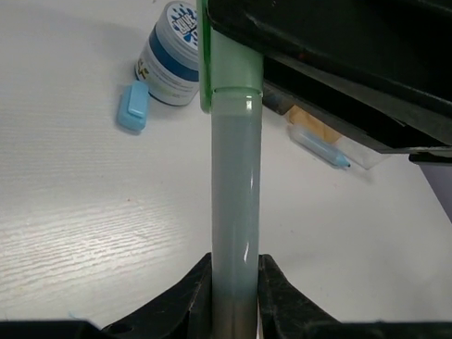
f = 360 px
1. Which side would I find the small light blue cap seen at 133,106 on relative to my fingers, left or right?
For the small light blue cap seen at 133,106, it's left.
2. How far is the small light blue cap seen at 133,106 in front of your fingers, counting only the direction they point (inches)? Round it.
The small light blue cap seen at 133,106: 7in.
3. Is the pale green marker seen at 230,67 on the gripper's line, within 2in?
No.
